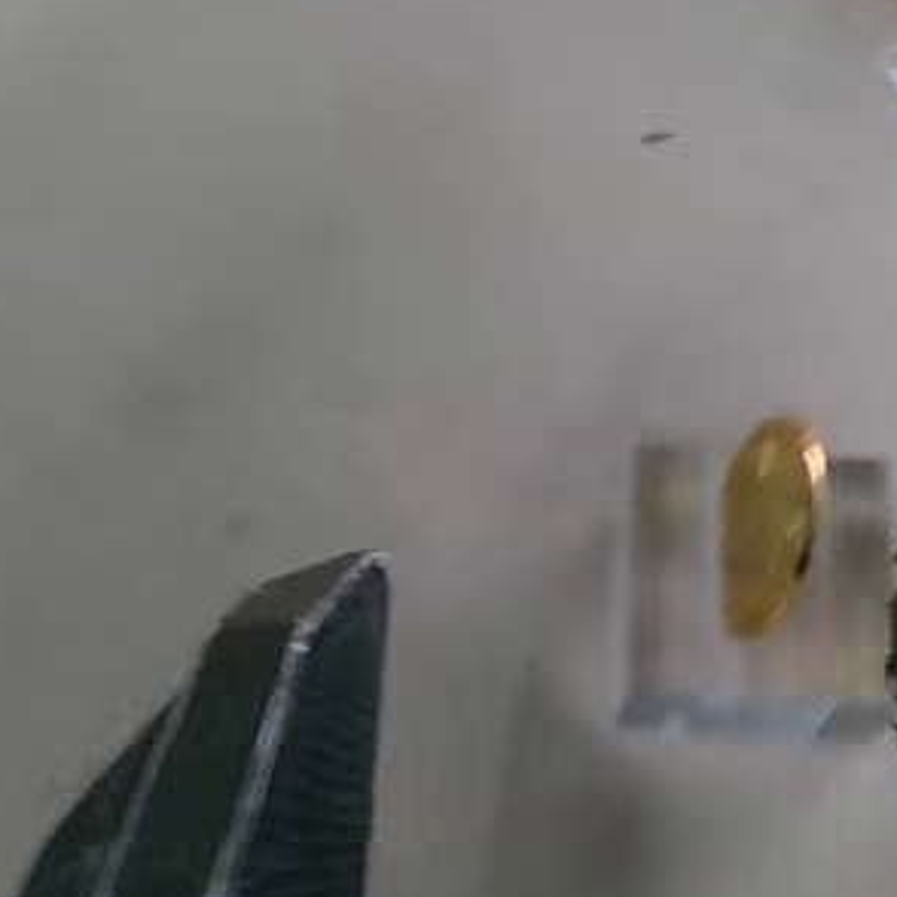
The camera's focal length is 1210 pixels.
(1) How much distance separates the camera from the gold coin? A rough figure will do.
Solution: I'd estimate 12 centimeters.
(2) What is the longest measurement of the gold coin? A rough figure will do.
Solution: It comes to about 2 centimeters.
